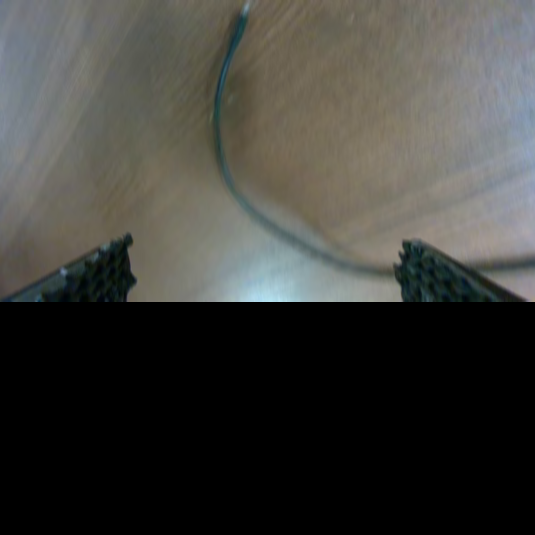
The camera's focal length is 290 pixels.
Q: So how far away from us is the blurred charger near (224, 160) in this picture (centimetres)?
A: 26.5
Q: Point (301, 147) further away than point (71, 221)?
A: no
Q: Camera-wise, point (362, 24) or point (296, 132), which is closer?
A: point (362, 24)
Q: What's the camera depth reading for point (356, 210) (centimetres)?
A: 23.0
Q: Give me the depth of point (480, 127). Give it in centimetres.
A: 18.2
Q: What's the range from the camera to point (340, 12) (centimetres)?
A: 19.2
